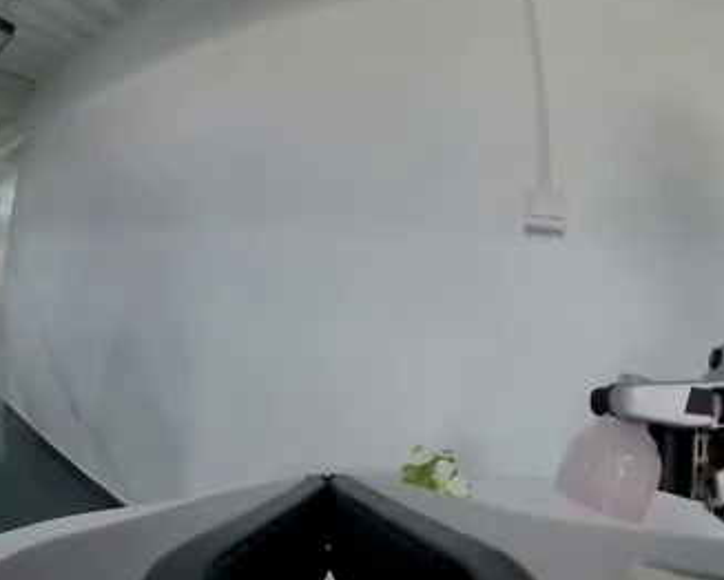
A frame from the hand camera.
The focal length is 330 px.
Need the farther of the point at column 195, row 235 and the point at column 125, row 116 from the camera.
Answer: The point at column 125, row 116 is farther.
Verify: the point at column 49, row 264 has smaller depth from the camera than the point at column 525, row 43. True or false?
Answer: false
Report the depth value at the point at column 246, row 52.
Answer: It's 1.042m away.
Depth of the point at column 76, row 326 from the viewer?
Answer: Roughly 1.239m from the viewpoint.
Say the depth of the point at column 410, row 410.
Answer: Around 0.765m.
